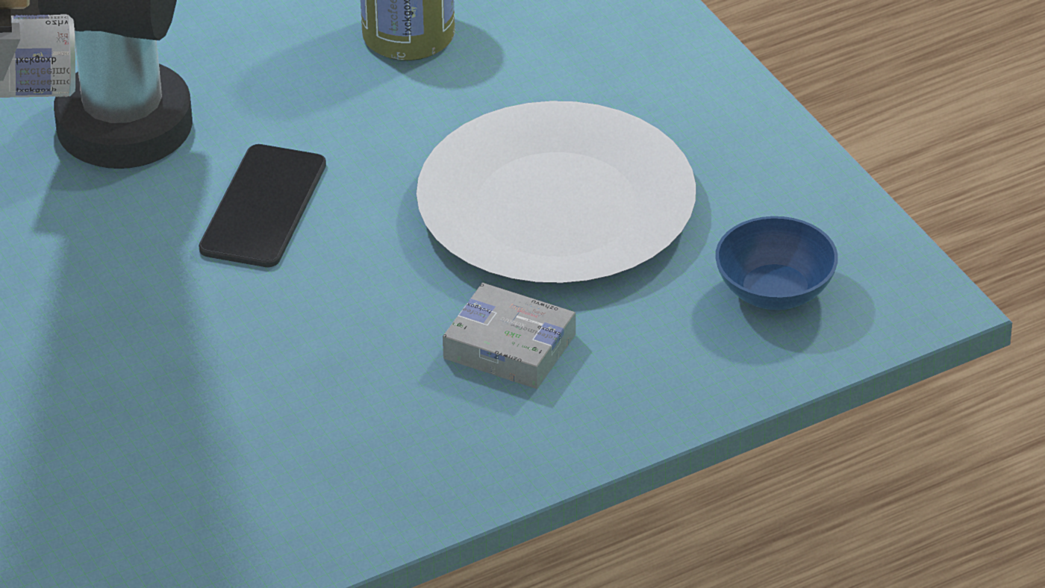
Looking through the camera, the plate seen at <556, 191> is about 3.48 metres away.
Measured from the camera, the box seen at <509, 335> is 3.30 metres away.
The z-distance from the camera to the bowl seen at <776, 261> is 3.40 metres.
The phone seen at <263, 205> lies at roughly 3.46 metres from the camera.
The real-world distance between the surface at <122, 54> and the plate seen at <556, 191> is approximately 0.40 metres.
